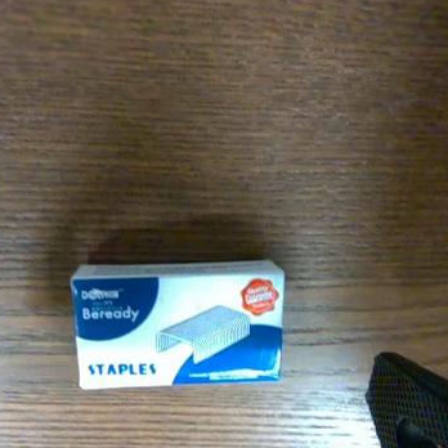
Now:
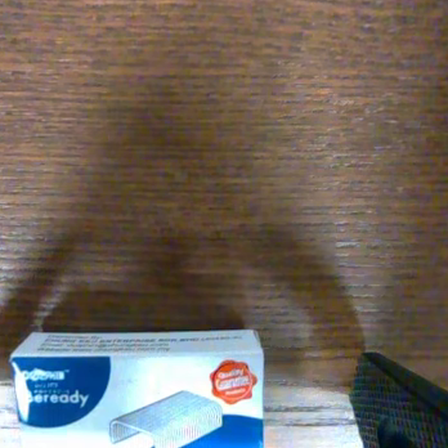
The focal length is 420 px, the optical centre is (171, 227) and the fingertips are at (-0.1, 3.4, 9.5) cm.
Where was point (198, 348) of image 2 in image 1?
[230, 270]
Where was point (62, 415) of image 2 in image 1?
[115, 328]
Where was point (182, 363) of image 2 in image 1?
[218, 282]
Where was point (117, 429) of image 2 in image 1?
[163, 339]
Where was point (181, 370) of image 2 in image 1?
[217, 288]
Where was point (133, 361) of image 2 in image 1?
[178, 280]
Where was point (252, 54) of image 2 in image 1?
[274, 28]
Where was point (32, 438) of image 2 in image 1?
[88, 350]
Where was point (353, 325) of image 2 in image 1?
[348, 258]
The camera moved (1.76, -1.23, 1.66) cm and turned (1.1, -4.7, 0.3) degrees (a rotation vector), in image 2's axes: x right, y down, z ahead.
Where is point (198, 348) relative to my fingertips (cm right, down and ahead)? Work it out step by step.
In image 1: (230, 270)
Lens distortion: small
Without the rotation = (230, 270) rotated by (-1.1, 4.7, -0.3) degrees = (266, 278)
Parallax in y = 278 − 348 = -70 px
Pixels from centre = 278 − 227 = 51 px
Depth = (focal length × move down − pixels from centre × move ahead) ÷ parallax = (420 × (-1.23) − 51 × 1.66) ÷ (-70) = (-516.6 − 84.66) ÷ (-70) = -601.26 ÷ (-70) = 8.6 cm
Right of the camera = (x − centre x) × depth ÷ focal length = (198 − 171) × 8.6 ÷ 420 = 0.6 cm
Down from the camera = (y − centre y) × depth ÷ focal length = (348 − 227) × 8.6 ÷ 420 = 2.5 cm
From the fingertips = (right, down, depth) − fingertips = (0.6, 2.5, 8.6) − (-0.1, 3.4, 9.5) = (0.7, -0.9, -0.9) cm
If I closed now, would that point be between the fingertips? maybe
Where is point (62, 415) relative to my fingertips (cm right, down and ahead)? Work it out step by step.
In image 1: (115, 328)
Lens distortion: small
Without the rotation = (115, 328) rotated by (-1.1, 4.7, -0.3) degrees = (150, 336)
Parallax in x = 150 − 62 = 88 px
Pixels from centre = 150 − 171 = -21 px
Depth = (focal length × move right − pixels from centre × move ahead) ÷ parallax = (420 × 1.76 − (-21) × 1.66) ÷ 88 = (739.2 − (-34.86)) ÷ 88 = 774.06 ÷ 88 = 8.8 cm
Right of the camera = (x − centre x) × depth ÷ focal length = (62 − 171) × 8.8 ÷ 420 = -2.3 cm
Down from the camera = (y − centre y) × depth ÷ focal length = (415 − 227) × 8.8 ÷ 420 = 3.9 cm
From the fingertips = (right, down, depth) − fingertips = (-2.3, 3.9, 8.8) − (-0.1, 3.4, 9.5) = (-2.2, 0.5, -0.7) cm
If I closed now, would that point be between the fingertips? maybe
